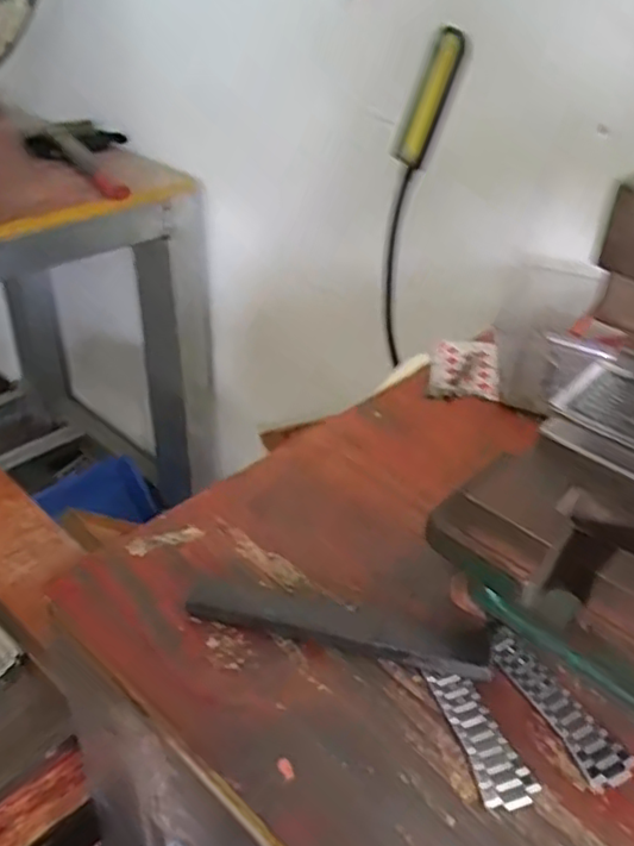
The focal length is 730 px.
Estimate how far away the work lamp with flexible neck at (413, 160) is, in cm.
51.3
